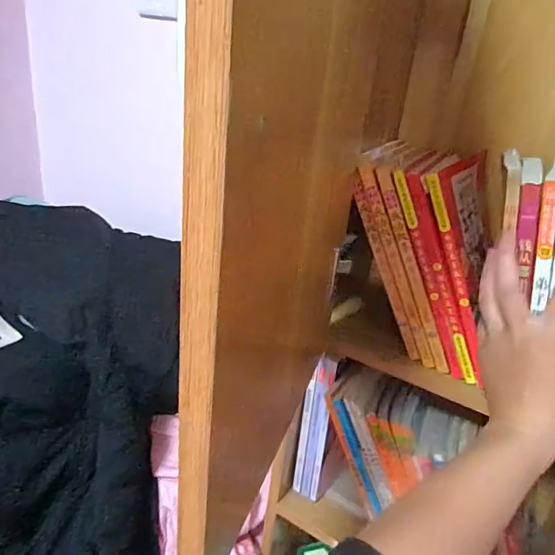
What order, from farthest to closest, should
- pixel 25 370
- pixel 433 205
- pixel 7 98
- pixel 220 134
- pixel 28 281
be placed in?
1. pixel 7 98
2. pixel 28 281
3. pixel 25 370
4. pixel 433 205
5. pixel 220 134

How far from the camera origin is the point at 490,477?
321 mm

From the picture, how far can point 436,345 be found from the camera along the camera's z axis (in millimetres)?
458

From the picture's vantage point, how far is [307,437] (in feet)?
1.94

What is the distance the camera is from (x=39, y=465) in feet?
1.83

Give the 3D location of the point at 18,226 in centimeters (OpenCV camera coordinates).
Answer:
(-35.1, -6.9, 64.3)

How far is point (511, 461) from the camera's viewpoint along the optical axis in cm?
32.6

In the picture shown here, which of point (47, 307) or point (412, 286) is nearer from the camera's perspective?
point (412, 286)

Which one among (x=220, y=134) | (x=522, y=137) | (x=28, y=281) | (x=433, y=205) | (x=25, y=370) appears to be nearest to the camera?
(x=220, y=134)

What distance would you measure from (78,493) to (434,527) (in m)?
0.45

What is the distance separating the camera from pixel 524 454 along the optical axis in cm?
33.0

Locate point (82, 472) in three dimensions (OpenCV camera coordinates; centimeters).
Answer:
(-23.8, 23.8, 57.9)

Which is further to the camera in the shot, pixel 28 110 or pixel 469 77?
pixel 28 110

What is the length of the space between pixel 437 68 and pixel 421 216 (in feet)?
0.65

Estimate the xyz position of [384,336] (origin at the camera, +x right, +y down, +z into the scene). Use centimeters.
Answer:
(12.4, 6.8, 55.2)

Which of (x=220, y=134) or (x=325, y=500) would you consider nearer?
(x=220, y=134)

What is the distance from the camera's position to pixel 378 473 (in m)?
0.51

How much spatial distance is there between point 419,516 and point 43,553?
48.5cm

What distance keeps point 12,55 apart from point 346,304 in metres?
0.78

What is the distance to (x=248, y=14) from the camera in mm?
222

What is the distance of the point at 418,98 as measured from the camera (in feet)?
1.74

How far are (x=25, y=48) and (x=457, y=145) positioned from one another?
0.81 metres

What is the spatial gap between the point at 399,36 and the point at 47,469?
2.059ft
